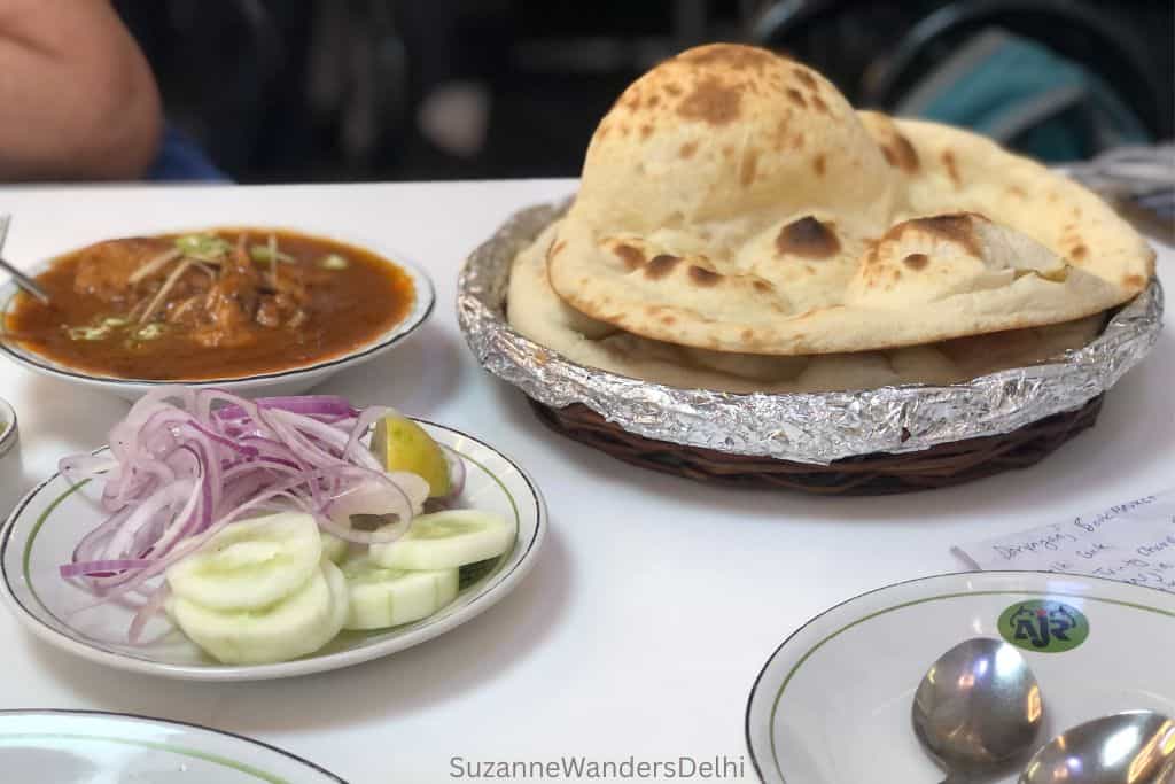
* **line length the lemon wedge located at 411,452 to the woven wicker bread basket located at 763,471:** 140 millimeters
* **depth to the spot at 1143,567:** 721 millimeters
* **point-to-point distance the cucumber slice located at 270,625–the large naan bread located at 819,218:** 336 millimeters
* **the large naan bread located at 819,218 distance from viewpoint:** 857 millimeters
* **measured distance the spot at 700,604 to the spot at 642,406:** 82 millimeters
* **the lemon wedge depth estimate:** 720 millimeters
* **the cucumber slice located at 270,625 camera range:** 640 millimeters
